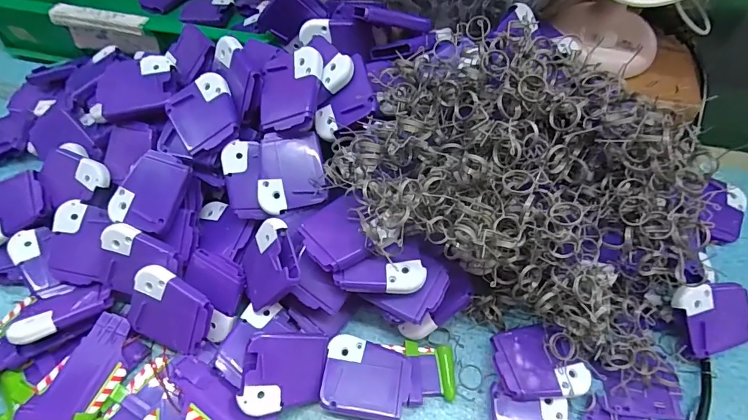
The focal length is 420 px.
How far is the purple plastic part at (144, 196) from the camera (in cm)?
32.5
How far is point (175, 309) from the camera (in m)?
0.302
